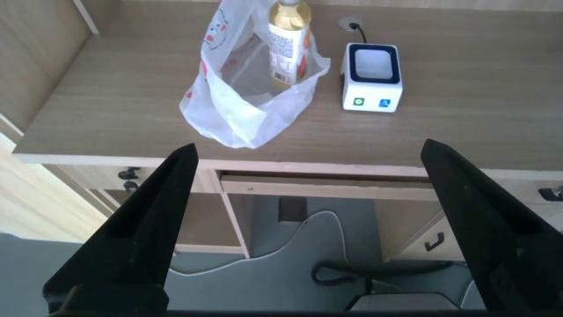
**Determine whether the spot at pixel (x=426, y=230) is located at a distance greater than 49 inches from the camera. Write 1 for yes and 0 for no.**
0

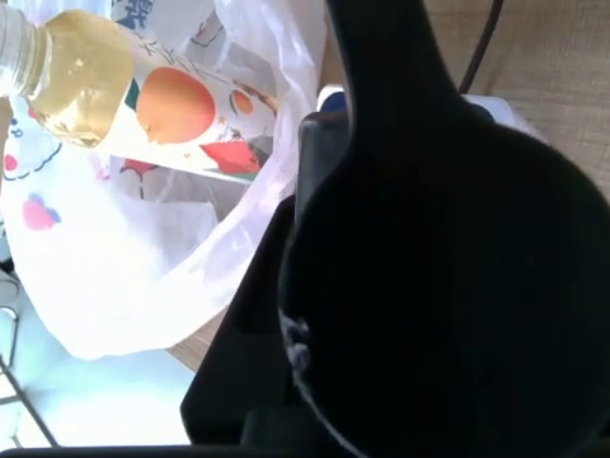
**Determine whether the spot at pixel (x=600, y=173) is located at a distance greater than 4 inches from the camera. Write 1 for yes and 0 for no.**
1

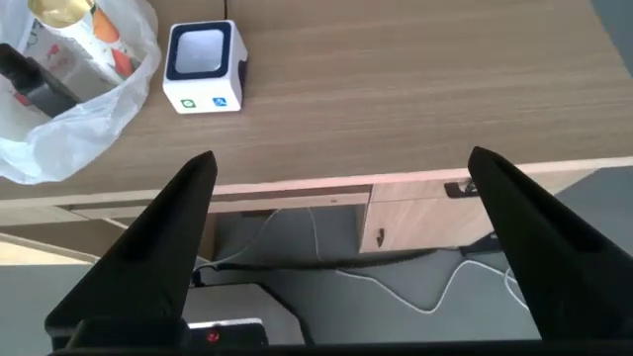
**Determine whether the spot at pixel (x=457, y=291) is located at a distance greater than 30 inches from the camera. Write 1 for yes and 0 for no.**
1

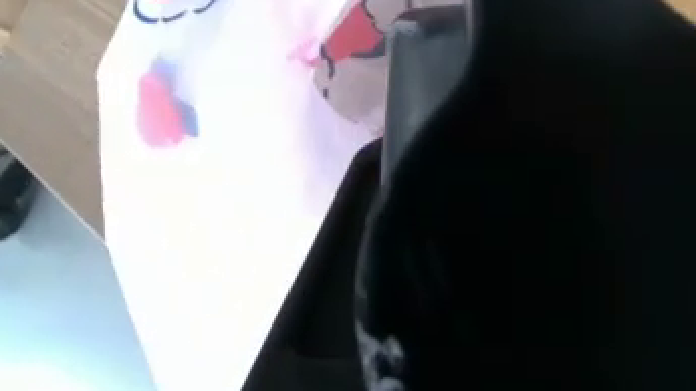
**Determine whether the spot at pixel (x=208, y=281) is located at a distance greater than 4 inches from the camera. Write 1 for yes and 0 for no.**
1

